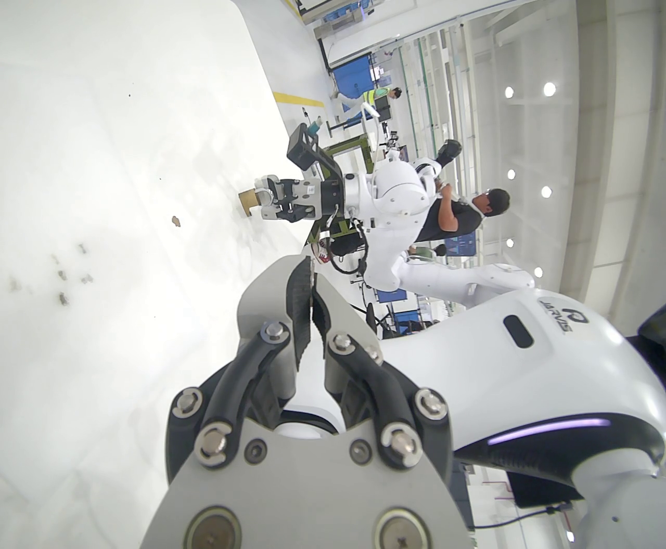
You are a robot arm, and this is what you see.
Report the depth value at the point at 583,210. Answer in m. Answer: about 3.519 m
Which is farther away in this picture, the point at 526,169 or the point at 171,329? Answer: the point at 526,169
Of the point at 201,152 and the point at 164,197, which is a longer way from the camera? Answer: the point at 201,152
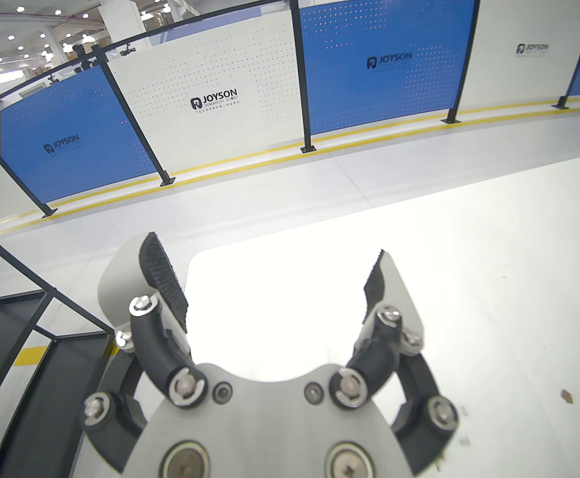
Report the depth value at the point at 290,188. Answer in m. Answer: about 1.694 m
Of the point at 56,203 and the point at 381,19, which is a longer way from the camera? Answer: the point at 56,203
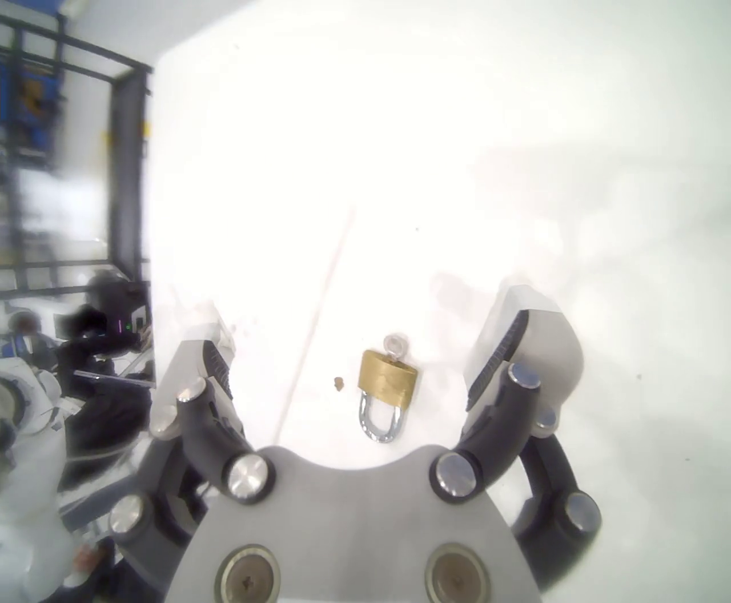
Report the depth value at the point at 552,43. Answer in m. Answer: about 0.135 m
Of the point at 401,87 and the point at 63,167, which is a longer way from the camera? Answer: the point at 63,167
